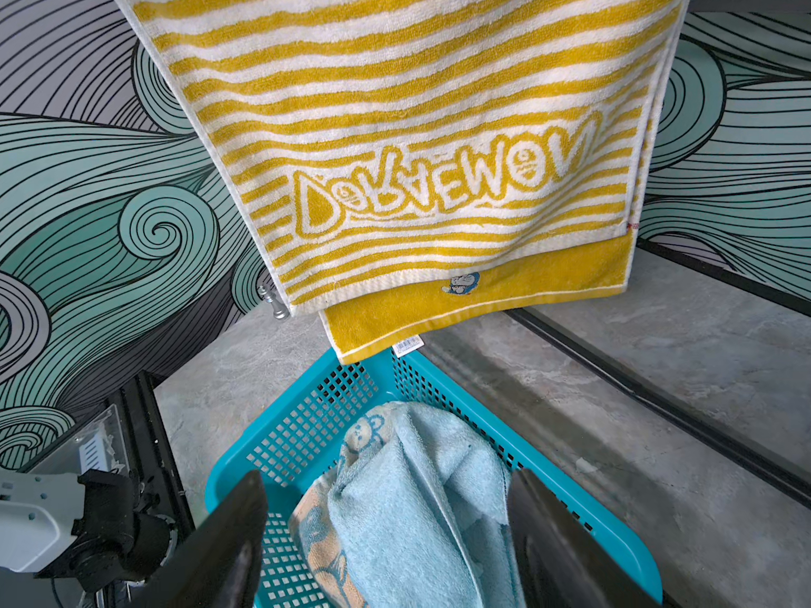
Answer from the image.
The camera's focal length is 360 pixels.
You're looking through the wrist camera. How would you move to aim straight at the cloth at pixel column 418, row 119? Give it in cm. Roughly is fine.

right 3cm, up 8cm

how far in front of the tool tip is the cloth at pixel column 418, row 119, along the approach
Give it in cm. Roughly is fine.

22cm

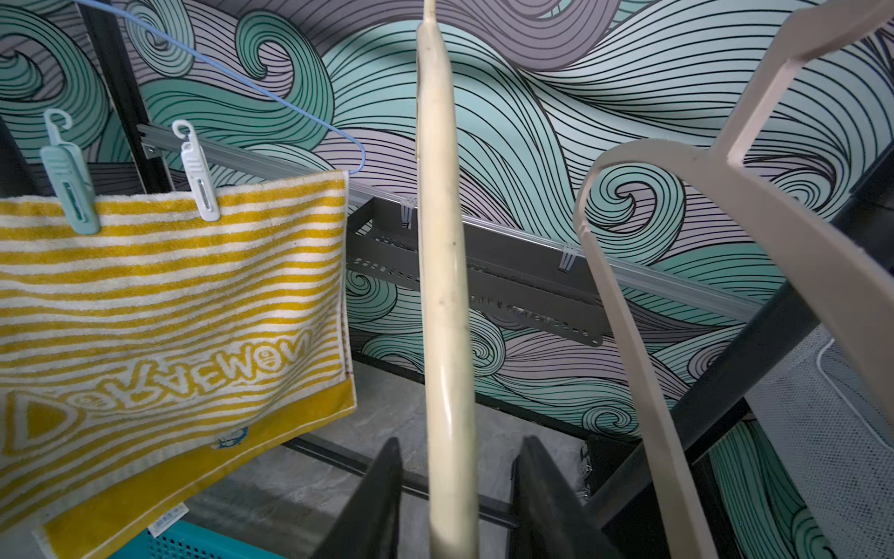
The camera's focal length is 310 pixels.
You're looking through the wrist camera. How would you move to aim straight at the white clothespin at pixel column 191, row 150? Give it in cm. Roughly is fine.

left 21cm, up 6cm

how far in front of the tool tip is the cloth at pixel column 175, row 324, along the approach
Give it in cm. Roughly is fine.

18cm

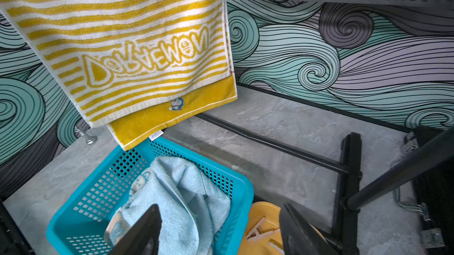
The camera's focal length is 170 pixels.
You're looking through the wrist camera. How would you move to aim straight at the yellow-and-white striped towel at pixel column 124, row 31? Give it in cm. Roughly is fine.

left 16cm, up 8cm

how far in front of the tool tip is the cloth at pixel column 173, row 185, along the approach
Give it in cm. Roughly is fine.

19cm

